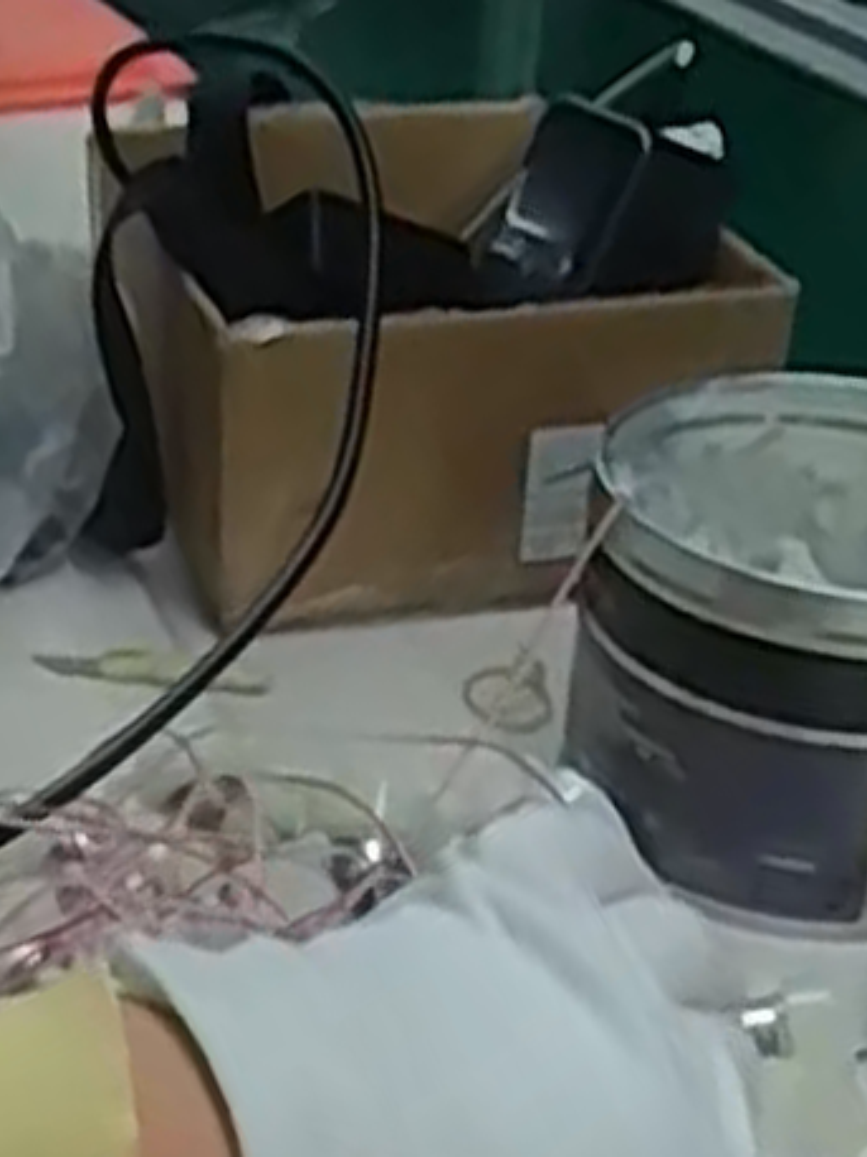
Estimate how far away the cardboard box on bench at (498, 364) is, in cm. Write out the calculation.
Edges: (121, 298), (796, 298)
Actual size: about 23.5 cm
Size in pixels = 796 - 121 = 675 px
Focal length: about 2000 px
Distance from the camera = focal length * actual size / size in pixels = 2000 * 23.5 / 675 = 69.6 cm
